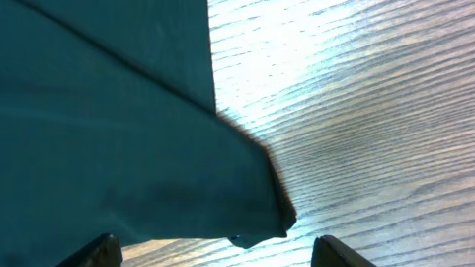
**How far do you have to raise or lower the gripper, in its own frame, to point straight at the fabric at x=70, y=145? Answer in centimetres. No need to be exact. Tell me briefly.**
Move 6 cm down.

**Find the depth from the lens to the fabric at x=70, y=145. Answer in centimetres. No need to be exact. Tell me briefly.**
Its depth is about 29 cm.

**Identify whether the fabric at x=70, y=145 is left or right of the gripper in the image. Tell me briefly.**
Left, judging by the image.

